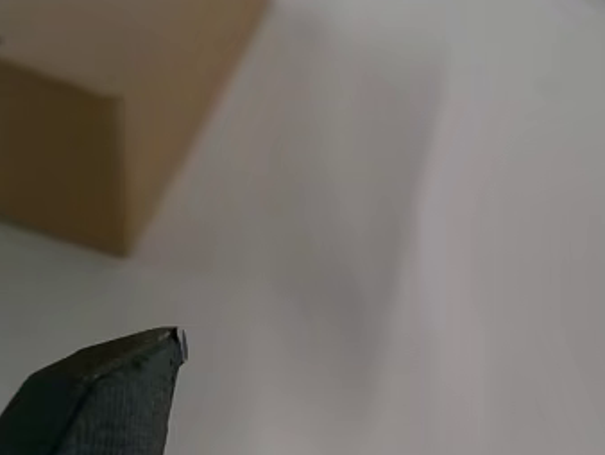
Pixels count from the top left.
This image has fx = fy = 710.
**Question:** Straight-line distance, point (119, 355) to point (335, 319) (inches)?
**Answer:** About 5 in.

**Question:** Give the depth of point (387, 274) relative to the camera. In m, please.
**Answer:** I'd say 0.22 m.

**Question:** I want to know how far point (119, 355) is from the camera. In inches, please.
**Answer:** Maybe 3 in.

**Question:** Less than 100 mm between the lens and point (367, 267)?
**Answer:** nope

